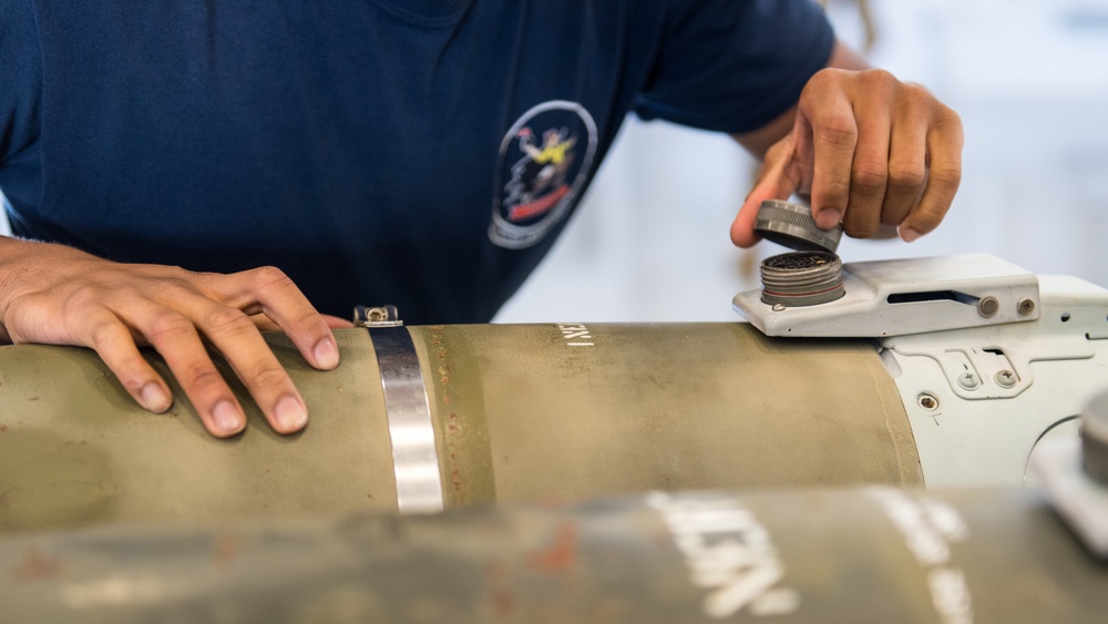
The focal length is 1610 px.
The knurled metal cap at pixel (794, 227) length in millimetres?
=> Somewhere around 43mm.
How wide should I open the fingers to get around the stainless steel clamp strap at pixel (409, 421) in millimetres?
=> Maybe 18mm.
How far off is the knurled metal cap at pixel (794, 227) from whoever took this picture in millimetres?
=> About 806mm from the camera.
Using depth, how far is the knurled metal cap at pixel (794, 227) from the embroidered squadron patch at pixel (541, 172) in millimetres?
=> They're about 219mm apart.
